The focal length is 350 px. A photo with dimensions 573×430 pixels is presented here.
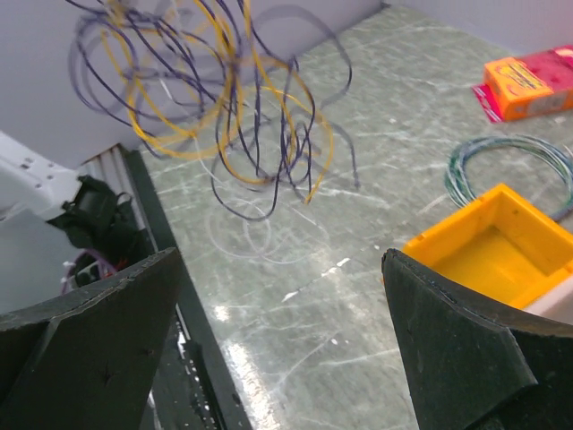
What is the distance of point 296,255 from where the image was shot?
51.9 centimetres

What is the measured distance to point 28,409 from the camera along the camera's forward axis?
0.068 meters

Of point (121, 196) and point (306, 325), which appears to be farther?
point (121, 196)

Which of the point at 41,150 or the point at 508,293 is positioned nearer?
the point at 508,293

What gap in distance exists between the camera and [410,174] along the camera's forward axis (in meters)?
0.553

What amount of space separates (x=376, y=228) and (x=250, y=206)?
214mm

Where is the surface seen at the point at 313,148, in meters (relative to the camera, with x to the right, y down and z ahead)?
(0.037, -0.117, 0.639)

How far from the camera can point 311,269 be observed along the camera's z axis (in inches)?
19.76

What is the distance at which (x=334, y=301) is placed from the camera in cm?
46.6

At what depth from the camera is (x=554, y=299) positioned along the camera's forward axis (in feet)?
1.090

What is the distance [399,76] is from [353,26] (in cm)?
24.4

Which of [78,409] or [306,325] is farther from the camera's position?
[306,325]

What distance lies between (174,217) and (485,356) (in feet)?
2.004

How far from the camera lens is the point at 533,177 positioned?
498 mm

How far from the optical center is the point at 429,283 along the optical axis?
4.05 inches

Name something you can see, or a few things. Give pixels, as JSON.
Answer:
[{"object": "cables", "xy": [215, 98]}]

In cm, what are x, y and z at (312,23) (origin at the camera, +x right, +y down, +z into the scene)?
(4.7, -44.9, 83.0)

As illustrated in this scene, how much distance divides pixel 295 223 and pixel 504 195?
0.287 meters
